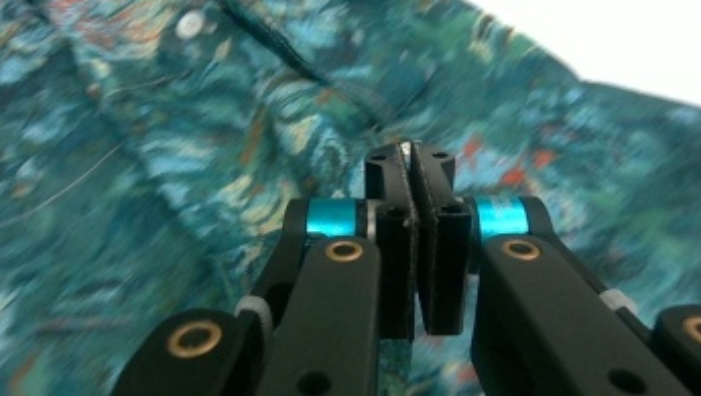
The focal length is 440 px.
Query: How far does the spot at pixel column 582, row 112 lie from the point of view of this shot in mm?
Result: 160 millimetres from the camera.
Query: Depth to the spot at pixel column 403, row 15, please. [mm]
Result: 198 millimetres from the camera.
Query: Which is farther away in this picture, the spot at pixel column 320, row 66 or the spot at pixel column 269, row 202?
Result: It's the spot at pixel column 320, row 66.
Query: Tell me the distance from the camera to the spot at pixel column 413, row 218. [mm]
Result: Depth: 85 millimetres.
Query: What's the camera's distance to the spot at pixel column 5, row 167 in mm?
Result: Estimated at 187 millimetres.
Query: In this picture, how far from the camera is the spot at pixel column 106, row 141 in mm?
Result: 190 millimetres from the camera.
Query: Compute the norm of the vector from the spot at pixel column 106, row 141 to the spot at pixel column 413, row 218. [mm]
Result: About 160 millimetres, straight-line.
